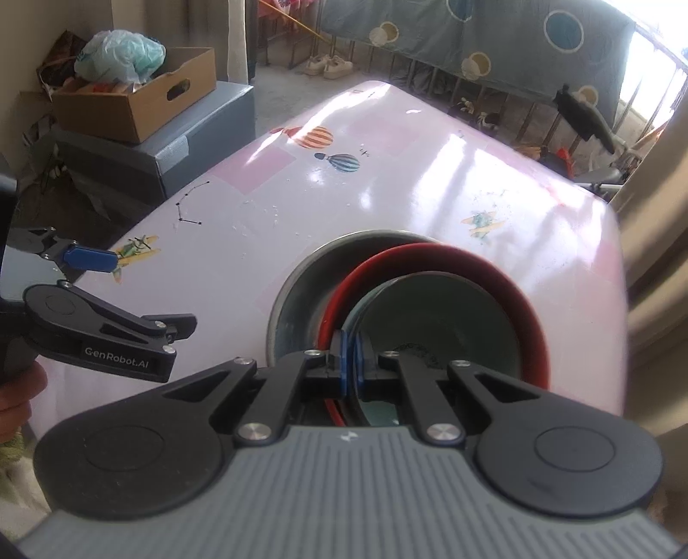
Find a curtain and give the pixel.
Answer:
(653,214)

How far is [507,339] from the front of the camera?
0.204m

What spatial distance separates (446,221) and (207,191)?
1.039ft

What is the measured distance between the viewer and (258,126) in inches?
52.27

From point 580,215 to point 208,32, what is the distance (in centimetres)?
125.8

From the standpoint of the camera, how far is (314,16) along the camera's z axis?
67.96 inches

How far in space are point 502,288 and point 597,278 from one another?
0.340 m

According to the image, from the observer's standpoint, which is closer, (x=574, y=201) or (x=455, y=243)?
(x=455, y=243)

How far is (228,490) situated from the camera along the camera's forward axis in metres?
0.040

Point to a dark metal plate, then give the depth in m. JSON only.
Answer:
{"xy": [297, 280], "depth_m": 0.261}

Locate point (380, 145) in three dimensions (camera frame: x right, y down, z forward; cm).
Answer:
(4.7, -19.2, 48.9)

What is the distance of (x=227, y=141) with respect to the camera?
2.428 feet

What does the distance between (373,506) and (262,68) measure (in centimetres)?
222.0

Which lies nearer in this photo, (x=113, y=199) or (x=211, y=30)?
(x=113, y=199)

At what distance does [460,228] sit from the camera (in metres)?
0.408

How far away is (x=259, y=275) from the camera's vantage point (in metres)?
0.325

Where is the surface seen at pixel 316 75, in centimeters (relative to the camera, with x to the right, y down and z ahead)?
(-21.0, -117.2, 173.6)

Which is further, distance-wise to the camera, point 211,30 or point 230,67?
point 230,67

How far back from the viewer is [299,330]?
26.4 centimetres

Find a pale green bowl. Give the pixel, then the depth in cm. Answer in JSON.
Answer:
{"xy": [452, 310], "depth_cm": 21.2}
